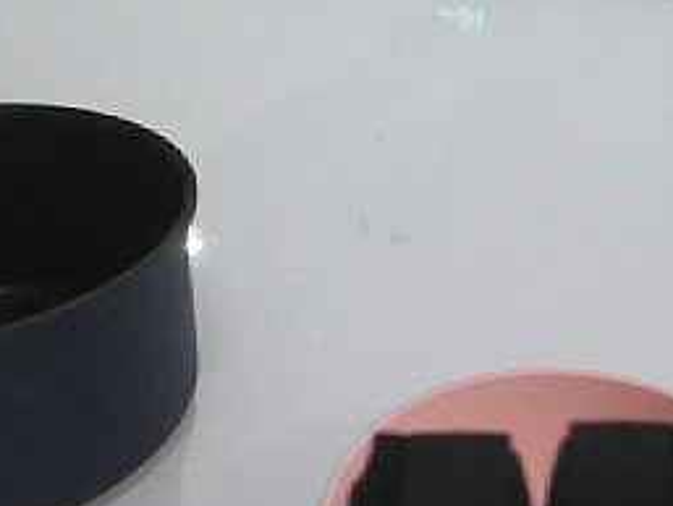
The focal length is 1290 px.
Query: how far away is pixel x=153, y=121 from the camera in this shot
In cm, please. Digits only.
Result: 72.4
Query: I want the one farther from the camera, pixel x=511, y=24 or pixel x=624, y=357.
Result: pixel x=511, y=24
Query: Estimate the camera's range to pixel x=396, y=22. In cm, please. Digits only.
Result: 84.6
Query: For this image, is pixel x=383, y=329 less than 26 centimetres away from the camera? Reply YES or NO.
Result: NO
Query: Distance, pixel x=585, y=43 to pixel x=396, y=22? In cm, please. Digits only.
Result: 12.6
Query: what depth is pixel x=100, y=98 at
In cm, please. Digits only.
Result: 75.3
Query: What's the distance to pixel x=585, y=43 from the camera position? In cm, please. Digits only.
Result: 80.8
Query: In three-dimensional space, how far apart are pixel x=153, y=121 and pixel x=511, y=24? In cm, please. Digits only.
Result: 25.8
